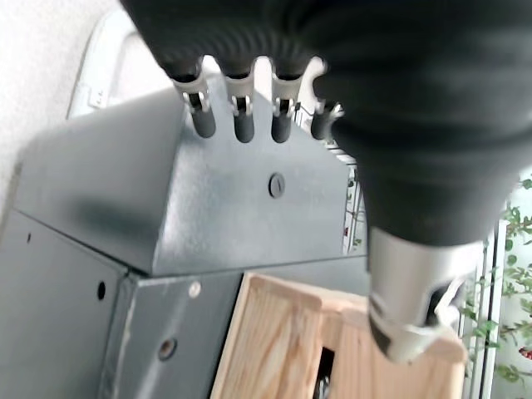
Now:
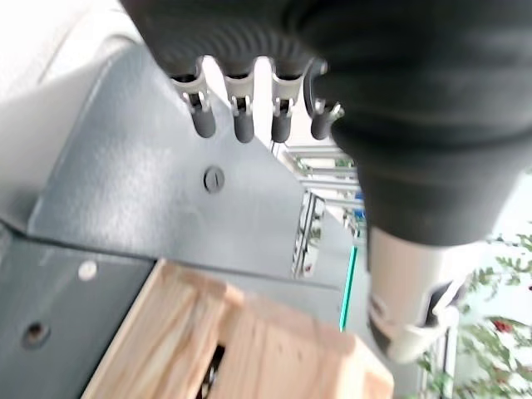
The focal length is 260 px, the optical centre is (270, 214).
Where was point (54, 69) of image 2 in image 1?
[85, 81]
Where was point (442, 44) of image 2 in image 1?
on the gripper
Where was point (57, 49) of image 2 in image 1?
[82, 59]
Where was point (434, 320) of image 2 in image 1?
on the gripper
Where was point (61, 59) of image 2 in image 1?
[87, 69]
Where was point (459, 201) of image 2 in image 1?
on the gripper
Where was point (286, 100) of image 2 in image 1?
on the gripper
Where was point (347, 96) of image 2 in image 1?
on the gripper
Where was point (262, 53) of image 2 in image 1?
on the gripper
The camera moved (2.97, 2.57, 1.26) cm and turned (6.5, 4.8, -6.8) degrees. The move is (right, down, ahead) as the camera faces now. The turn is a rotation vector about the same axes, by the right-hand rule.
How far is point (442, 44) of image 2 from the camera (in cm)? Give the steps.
Match in image 1: it moves with the camera, so can't triangulate
Depth by eye: about 4.2 cm
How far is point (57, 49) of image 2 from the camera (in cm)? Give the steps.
Match in image 1: (82, 59)
Lens distortion: small
Corrected for the turn = (82, 59) rotated by (-6.5, -4.8, 6.8) degrees = (79, 67)
Shift in x = 79 - 57 = 22 px
Pixels from centre = 79 - 270 = -191 px
Depth = (focal length * move right - pixels from centre * move ahead) / shift = (260 * 2.97 - (-191) * 1.26) / 22 = (772.2 - (-240.66)) / 22 = 1012.86 / 22 = 46.0 cm
